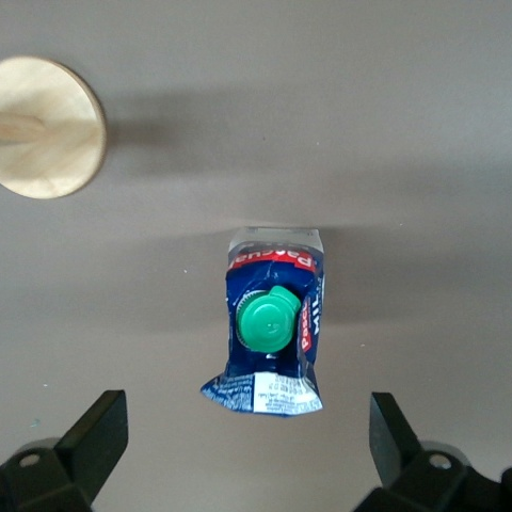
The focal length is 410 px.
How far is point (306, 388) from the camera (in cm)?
21.8
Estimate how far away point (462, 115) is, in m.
0.369
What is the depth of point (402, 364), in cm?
42.7
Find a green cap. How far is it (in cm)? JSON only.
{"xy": [267, 315], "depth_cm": 21.1}
